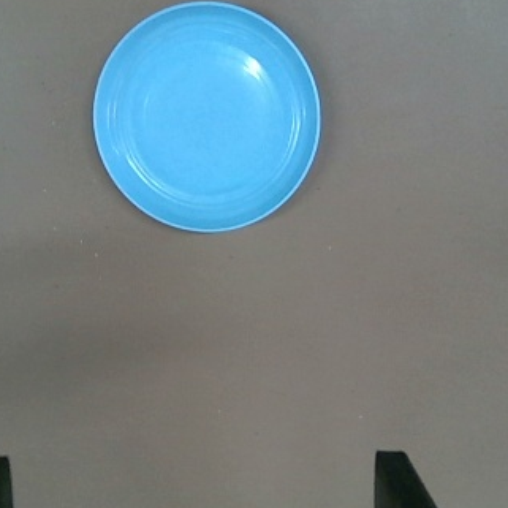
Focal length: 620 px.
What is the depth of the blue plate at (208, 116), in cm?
53.6
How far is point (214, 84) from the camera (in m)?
0.541
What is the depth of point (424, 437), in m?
0.628
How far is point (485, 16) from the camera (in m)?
0.533
